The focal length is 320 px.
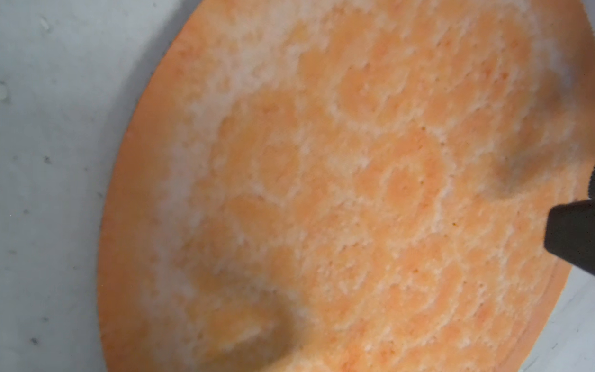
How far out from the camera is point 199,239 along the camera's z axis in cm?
8.2

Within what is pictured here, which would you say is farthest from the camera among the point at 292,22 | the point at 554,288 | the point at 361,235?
the point at 554,288

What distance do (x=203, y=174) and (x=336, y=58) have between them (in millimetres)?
46

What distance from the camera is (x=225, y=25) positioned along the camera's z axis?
80 millimetres

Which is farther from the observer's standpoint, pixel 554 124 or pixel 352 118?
pixel 554 124

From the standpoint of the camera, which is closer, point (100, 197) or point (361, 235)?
point (100, 197)

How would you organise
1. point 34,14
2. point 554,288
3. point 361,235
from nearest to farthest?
point 34,14, point 361,235, point 554,288

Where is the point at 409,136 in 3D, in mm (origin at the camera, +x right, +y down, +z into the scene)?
(33, -14, 108)

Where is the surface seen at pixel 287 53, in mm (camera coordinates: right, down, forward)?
(-3, -31, 86)

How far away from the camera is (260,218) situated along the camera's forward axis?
89 millimetres

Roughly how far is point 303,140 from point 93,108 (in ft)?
0.18

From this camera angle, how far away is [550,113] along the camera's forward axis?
0.462 feet

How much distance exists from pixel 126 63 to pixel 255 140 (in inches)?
1.42

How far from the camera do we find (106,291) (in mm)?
73

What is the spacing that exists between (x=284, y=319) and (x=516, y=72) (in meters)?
0.11

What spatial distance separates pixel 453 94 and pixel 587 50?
0.07 meters

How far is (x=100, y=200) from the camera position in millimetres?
74

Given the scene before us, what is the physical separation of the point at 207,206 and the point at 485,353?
14.3 cm

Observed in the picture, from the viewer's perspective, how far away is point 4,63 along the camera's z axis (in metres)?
0.06

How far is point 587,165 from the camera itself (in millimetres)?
164

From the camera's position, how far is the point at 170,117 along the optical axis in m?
0.08

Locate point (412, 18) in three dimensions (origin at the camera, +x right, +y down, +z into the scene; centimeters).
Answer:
(3.1, -4.3, 10.1)
